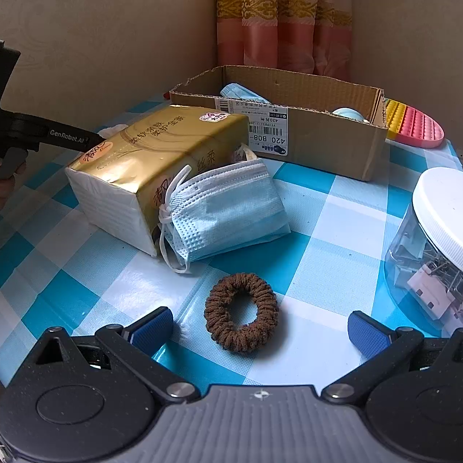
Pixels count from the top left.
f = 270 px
vertically in the picture, does the brown scrunchie go down or up to reach the box at pixel 321,139?
Answer: Up.
What depth direction, closer to the camera or farther from it, takes the brown scrunchie to the box at pixel 321,139?
Answer: Farther.
Can you confirm whether the brown scrunchie is wider than 0.7 inches?
Answer: Yes.
